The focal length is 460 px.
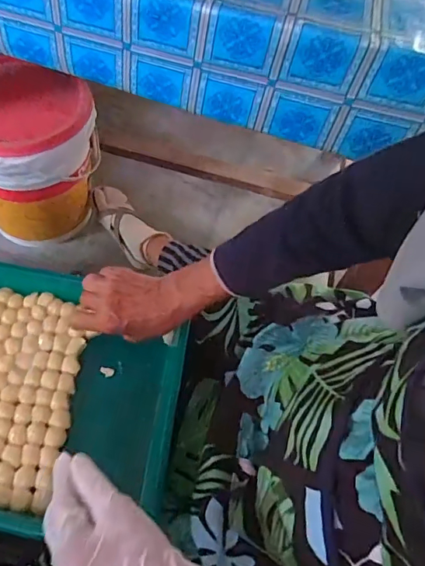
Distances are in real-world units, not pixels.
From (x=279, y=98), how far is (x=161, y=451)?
0.45 metres

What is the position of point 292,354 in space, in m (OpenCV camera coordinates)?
(0.087, 0.076, 0.542)

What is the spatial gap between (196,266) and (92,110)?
23.23 inches

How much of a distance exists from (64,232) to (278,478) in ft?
2.84

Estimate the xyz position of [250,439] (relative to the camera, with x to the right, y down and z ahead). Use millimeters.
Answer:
(37, 160, 512)

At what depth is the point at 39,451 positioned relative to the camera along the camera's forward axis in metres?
0.50

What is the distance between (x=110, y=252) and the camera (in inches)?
46.74

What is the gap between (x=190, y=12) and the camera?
0.49 meters

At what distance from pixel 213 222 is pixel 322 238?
840 mm

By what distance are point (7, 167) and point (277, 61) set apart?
574 millimetres

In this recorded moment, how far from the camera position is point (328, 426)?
0.39m

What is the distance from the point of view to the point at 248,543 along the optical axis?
437 millimetres

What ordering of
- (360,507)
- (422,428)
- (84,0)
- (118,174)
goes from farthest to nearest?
(118,174), (84,0), (360,507), (422,428)

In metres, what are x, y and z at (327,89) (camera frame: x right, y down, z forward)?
(0.135, -0.231, 0.539)

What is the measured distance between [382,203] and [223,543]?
32.4 centimetres

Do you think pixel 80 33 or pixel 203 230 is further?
pixel 203 230

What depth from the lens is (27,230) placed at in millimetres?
1088

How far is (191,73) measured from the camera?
0.55 m

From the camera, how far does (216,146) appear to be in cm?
139.2

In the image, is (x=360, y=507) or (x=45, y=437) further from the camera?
(x=45, y=437)

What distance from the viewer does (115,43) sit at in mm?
539

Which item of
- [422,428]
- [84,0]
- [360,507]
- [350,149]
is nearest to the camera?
[422,428]

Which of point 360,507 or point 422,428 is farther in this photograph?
point 360,507
